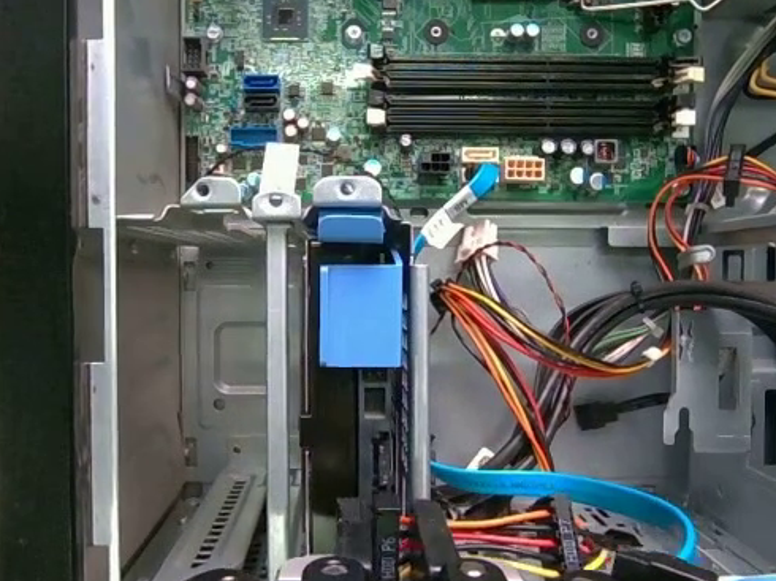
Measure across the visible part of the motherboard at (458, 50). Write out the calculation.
Actual size ≈ 24.1 cm
Edges: (184, 50), (694, 50)
Apparent size = 694 − 184 = 510 px
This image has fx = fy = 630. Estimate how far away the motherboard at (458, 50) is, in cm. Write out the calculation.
Distance from the camera = focal length × actual size ÷ apparent size = 630 × 24.1 ÷ 510 = 29.8 cm
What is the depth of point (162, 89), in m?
0.270
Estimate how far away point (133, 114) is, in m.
0.237
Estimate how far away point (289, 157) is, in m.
0.239
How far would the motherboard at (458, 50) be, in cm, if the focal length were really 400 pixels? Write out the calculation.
Distance from the camera = focal length × actual size ÷ apparent size = 400 × 24.1 ÷ 510 = 18.9 cm
